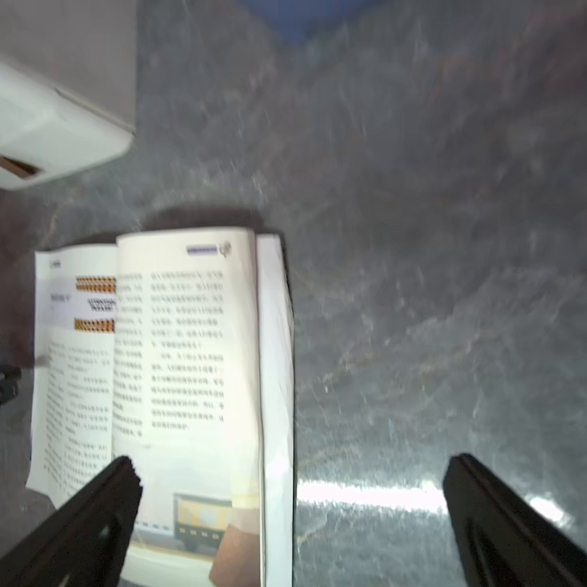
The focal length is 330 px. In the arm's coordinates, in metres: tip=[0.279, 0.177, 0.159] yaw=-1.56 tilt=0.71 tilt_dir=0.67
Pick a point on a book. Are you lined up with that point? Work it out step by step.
Book: at (165, 349)
Going straight down, the gripper lands at: (391, 386)
Gap right in the image ≈ -0.176 m
Gap up in the image ≈ 0.017 m
Image right, in the arm's axes = (cos(yaw), sin(yaw)) = (cos(-1.56), sin(-1.56)) = (0.011, -1.000)
Image up, in the arm's axes = (-sin(yaw), cos(yaw)) = (1.000, 0.011)
Move = gap right × image right + gap up × image up = -0.176 × (0.011, -1.000) + 0.017 × (1.000, 0.011) = (0.015, 0.176) m
Goal = tip + move = (0.279, 0.177) + (0.015, 0.176) = (0.294, 0.353) m
Distance to move = √(0.015² + 0.176²) = 0.177 m
Lined up (within 0.02 m)? 0.177 ≥ 0.02, so no
